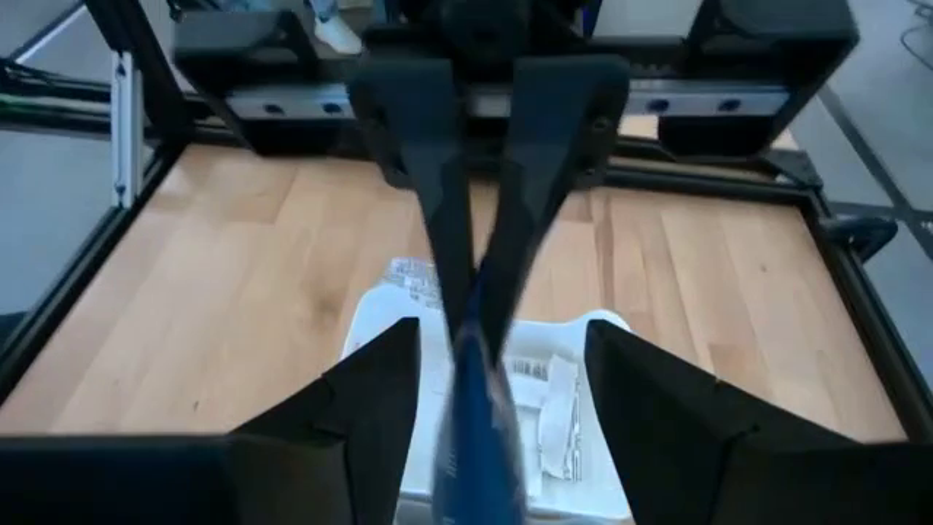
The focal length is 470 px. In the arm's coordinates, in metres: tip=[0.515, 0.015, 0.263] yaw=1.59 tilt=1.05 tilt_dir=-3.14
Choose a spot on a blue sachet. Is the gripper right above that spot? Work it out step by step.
Blue sachet: pixel (474, 416)
Going straight down, the gripper lands at: (506, 356)
Gap right in the image ~ -0.008 m
Gap up in the image ~ -0.014 m
Image right, in the arm's axes = (cos(yaw), sin(yaw)) = (cos(1.59), sin(1.59)) = (-0.019, 1.000)
Image up, in the arm's axes = (-sin(yaw), cos(yaw)) = (-1.000, -0.019)
Move = gap right * image right + gap up * image up = -0.008 * (-0.019, 1.000) + (-0.014) * (-1.000, -0.019) = (0.014, -0.008) m
Goal = tip + move = (0.515, 0.015) + (0.014, -0.008) = (0.529, 0.007) m
Distance to move = sqrt(0.014**2 + (-0.008)**2) = 0.016 m
Lined up (within 0.02 m)? 0.016 < 0.02, so yes
